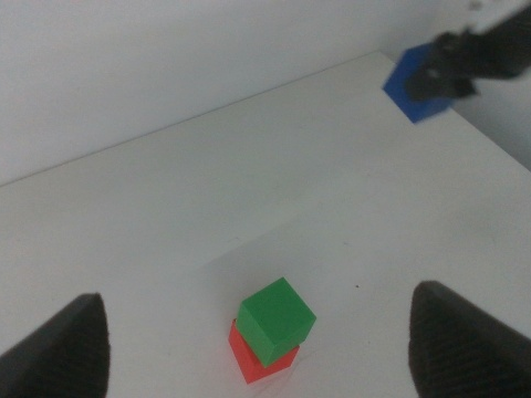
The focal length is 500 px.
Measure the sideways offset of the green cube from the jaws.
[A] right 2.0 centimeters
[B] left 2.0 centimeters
[A]
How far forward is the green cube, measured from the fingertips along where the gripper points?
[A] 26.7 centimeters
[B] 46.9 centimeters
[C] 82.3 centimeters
[A]
